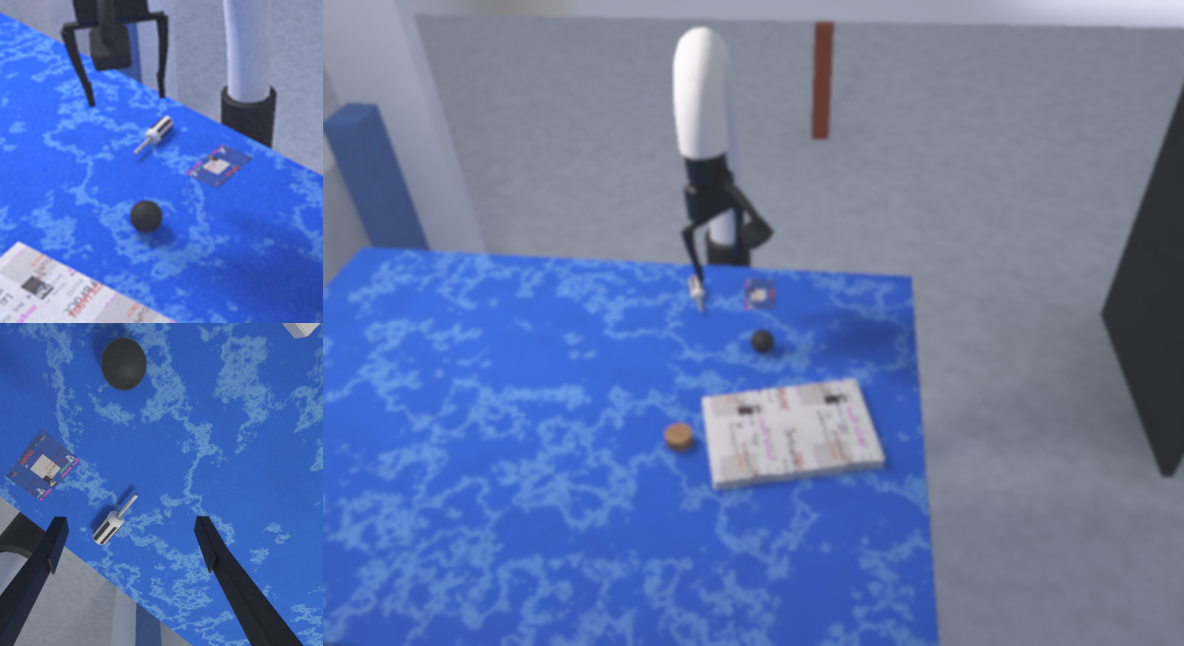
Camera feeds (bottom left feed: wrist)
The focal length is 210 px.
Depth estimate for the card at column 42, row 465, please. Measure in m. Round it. about 0.25 meters
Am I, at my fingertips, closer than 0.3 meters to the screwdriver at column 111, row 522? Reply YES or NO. YES
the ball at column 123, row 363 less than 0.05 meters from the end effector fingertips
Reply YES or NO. NO
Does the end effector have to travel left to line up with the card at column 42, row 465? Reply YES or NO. YES
